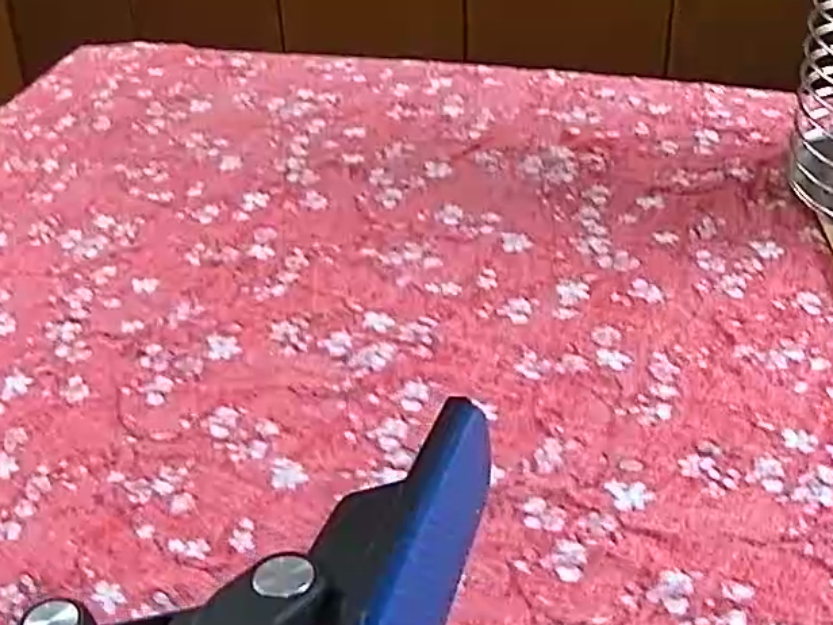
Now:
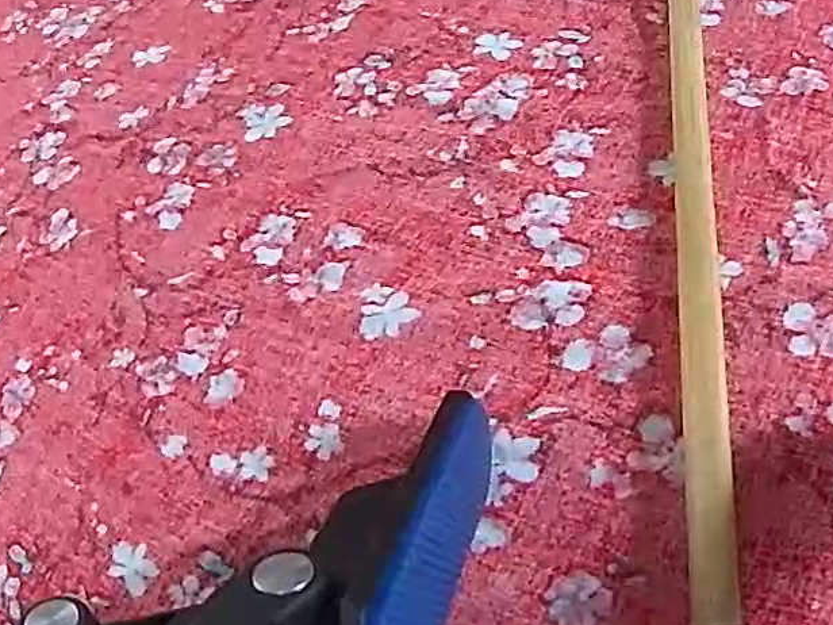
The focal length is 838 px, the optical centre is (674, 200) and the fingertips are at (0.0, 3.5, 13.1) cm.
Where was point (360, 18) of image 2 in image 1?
[291, 288]
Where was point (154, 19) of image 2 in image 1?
[148, 258]
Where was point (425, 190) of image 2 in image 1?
[320, 406]
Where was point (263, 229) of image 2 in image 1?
[216, 415]
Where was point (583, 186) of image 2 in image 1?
[417, 416]
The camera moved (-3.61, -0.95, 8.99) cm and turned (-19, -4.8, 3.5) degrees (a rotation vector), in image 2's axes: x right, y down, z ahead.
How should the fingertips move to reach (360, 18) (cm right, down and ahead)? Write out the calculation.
Same point in image 1: (291, 288)
Lens distortion: too large to triangulate
Estimated depth ≈ 18.5 cm
Right of the camera ≈ -7.4 cm
Down from the camera ≈ -4.3 cm
From the fingertips = (right, down, depth) - fingertips = (-7.4, -4.3, 18.5) - (0.0, 3.5, 13.1) = (-7.4, -7.8, 5.4) cm
If I closed now, would that point be between the fingertips? no
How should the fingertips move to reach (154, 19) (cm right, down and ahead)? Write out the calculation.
Same point in image 1: (148, 258)
Lens distortion: too large to triangulate
Estimated depth ≈ 18.9 cm
Right of the camera ≈ -13.9 cm
Down from the camera ≈ -4.8 cm
From the fingertips = (right, down, depth) - fingertips = (-13.9, -4.8, 18.9) - (0.0, 3.5, 13.1) = (-13.9, -8.3, 5.8) cm
If I closed now, would that point be between the fingertips? no
